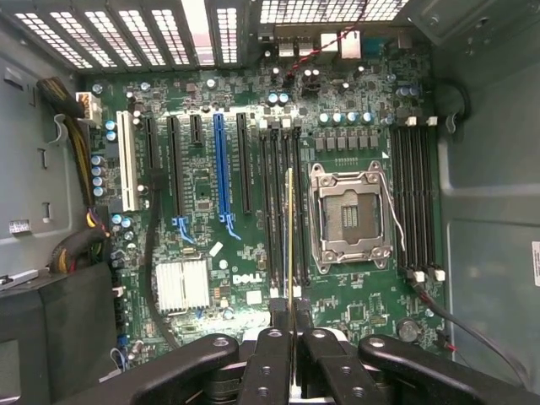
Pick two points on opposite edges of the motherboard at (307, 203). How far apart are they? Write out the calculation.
Real span ~ 30.4 cm
Opposite edges: (110, 217), (437, 194)
Span in pixels = sqrt((437 - 110)**2 + (217 - 194)**2) = 328 px
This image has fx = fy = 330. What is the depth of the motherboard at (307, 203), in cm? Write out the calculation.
Distance = focal length * real span / span in pixels = 330 * 30.4 / 328 = 30.6 cm
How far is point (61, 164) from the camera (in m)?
0.259
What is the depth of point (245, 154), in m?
0.303
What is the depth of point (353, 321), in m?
0.317
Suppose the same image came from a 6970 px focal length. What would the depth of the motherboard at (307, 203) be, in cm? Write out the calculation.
Distance = focal length * real span / span in pixels = 6970 * 30.4 / 328 = 646.0 cm
